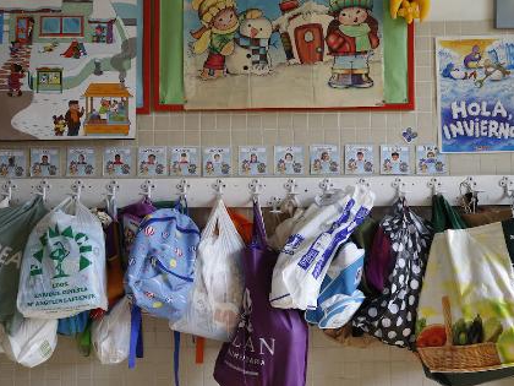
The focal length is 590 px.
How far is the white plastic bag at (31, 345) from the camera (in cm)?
180.8
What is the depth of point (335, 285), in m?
1.744
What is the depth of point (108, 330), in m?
1.862
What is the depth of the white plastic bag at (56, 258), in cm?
173.6
